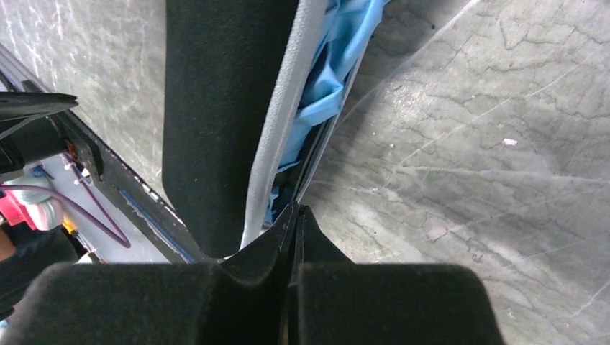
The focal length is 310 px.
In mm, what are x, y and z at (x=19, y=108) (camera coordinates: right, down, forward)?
(-143, -31, 152)

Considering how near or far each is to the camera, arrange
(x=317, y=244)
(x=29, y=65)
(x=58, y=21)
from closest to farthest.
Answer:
(x=317, y=244), (x=58, y=21), (x=29, y=65)

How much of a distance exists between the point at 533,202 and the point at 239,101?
120 mm

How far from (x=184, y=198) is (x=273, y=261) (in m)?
0.109

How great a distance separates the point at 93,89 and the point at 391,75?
35.0cm

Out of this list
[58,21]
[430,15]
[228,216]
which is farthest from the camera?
[58,21]

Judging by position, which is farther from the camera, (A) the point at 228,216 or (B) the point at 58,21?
(B) the point at 58,21

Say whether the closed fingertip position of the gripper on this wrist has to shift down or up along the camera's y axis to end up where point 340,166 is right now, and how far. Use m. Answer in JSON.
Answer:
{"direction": "up", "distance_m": 0.021}

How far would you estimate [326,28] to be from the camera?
103mm

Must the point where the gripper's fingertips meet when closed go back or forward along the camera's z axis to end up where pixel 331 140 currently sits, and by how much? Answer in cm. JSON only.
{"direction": "forward", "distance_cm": 2.1}

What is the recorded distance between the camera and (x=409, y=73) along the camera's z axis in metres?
0.129

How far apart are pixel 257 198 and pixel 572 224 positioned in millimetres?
123

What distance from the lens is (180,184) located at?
0.169 meters

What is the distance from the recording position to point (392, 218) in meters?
0.168

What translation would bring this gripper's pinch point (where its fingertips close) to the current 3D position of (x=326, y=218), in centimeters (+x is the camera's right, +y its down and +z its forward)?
(1.6, 1.1, 5.1)

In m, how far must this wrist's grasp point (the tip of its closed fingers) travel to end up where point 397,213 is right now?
0.054

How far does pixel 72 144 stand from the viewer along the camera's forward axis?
1.483ft

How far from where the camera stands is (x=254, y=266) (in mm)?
75

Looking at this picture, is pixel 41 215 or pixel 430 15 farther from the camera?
pixel 41 215

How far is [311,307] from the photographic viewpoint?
30 mm

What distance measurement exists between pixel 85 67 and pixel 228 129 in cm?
31.1

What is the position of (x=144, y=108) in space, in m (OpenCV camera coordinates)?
(-0.155, -0.058, 0.288)

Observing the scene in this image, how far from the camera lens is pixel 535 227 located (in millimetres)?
125

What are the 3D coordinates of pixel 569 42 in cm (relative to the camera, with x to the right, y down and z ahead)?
(8.0, -4.0, 9.5)

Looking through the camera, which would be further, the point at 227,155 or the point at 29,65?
the point at 29,65

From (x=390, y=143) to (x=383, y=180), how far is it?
0.072ft

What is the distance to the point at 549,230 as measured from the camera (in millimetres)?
122
